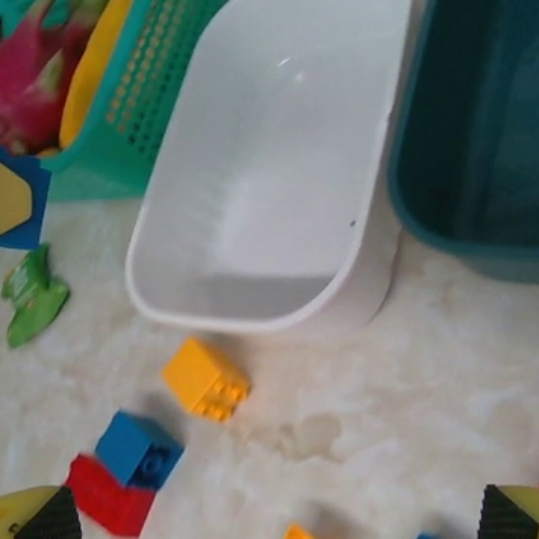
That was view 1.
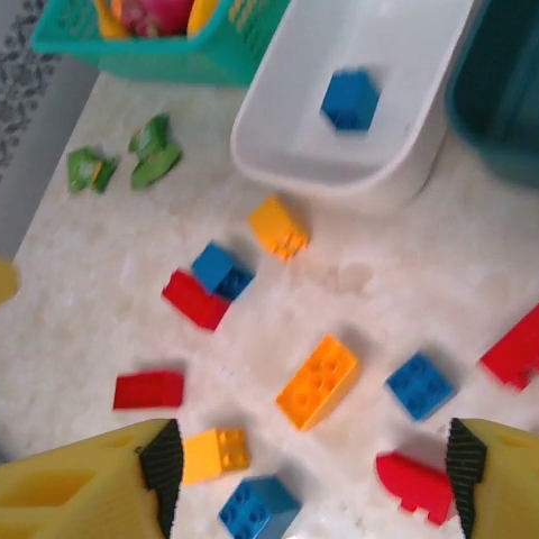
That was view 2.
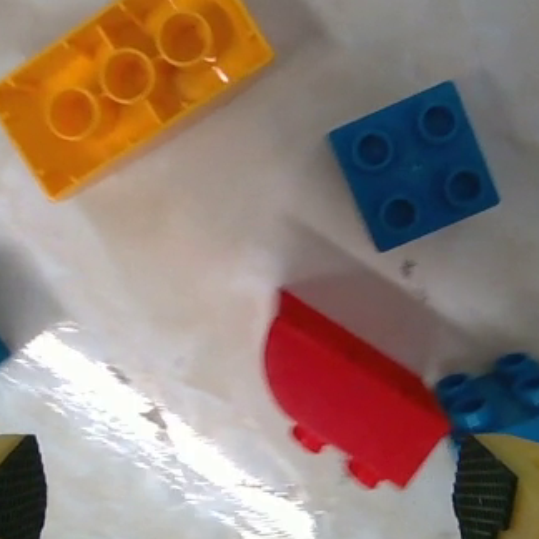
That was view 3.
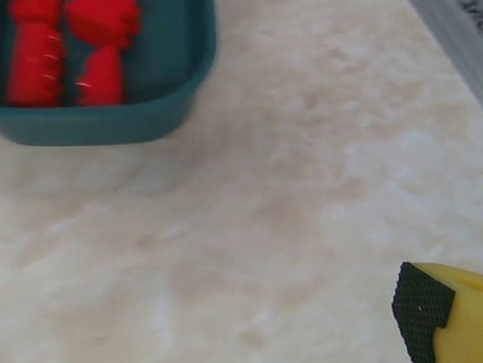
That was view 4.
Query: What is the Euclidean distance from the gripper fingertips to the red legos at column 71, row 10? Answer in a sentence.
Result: The separation between the fingertips and the red legos at column 71, row 10 measures 0.250 meters.
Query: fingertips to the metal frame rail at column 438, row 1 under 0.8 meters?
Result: Yep
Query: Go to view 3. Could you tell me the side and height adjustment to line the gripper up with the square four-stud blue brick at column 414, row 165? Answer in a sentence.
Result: Aiming the tool tip at the square four-stud blue brick at column 414, row 165 without moving forward requires 0.039 meters right and 0.017 meters up.
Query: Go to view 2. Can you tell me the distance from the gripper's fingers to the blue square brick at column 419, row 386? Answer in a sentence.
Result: Measured from the fingertips, the blue square brick at column 419, row 386 is 0.194 meters away.
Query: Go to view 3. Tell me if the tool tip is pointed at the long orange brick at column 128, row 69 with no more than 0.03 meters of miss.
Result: Nope
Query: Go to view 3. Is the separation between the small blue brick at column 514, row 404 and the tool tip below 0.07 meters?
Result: Nope
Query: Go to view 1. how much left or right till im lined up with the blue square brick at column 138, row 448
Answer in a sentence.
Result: The side offset from the fingertips to the blue square brick at column 138, row 448 works out to 0.083 meters left.
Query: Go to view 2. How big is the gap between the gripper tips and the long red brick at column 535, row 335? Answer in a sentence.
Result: From the fingertips, the distance to the long red brick at column 535, row 335 comes to 0.190 meters.
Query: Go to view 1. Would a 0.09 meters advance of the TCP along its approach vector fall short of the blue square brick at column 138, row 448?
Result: Yep
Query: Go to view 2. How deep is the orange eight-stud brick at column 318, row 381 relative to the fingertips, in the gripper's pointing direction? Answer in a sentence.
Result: The forward distance from the fingertips along the gripper's axis to the orange eight-stud brick at column 318, row 381 is 0.178 meters.
